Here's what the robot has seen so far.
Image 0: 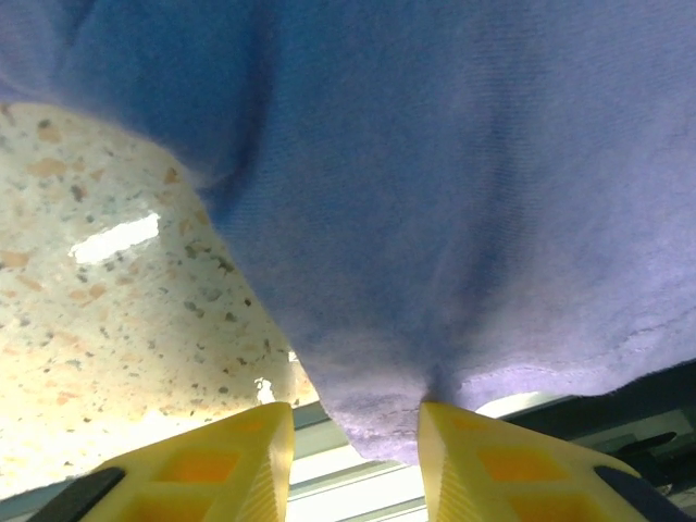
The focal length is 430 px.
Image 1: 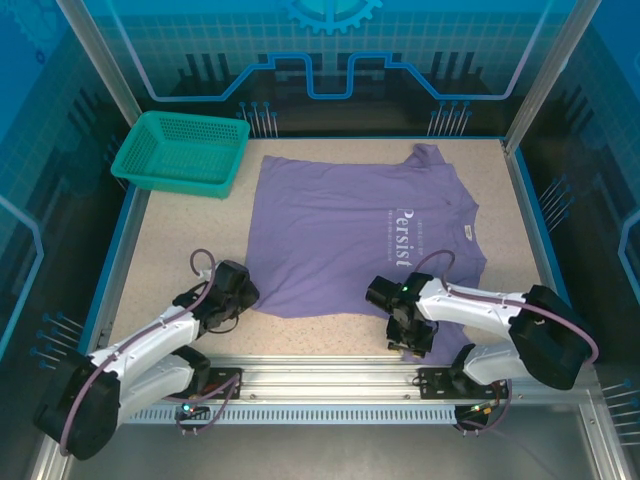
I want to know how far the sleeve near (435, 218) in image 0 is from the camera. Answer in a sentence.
The camera is separated from the sleeve near (435, 218) in image 0 by 3 inches.
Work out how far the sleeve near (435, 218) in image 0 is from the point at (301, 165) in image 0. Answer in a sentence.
The distance of the sleeve near (435, 218) in image 0 from the point at (301, 165) in image 0 is about 1 inch.
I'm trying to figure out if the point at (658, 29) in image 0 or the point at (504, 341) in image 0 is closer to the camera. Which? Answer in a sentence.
Of the point at (658, 29) in image 0 and the point at (504, 341) in image 0, the one in front from the camera's view is the point at (658, 29) in image 0.
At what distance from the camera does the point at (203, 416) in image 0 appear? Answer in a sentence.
Measured from the camera, the point at (203, 416) in image 0 is 4 inches away.
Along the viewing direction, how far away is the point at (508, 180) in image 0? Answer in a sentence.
The point at (508, 180) in image 0 has a depth from the camera of 3 inches.
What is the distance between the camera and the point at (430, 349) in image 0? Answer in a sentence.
The depth of the point at (430, 349) in image 0 is 3 inches.
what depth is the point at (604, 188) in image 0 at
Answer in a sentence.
The distance from the camera to the point at (604, 188) in image 0 is 3 inches.
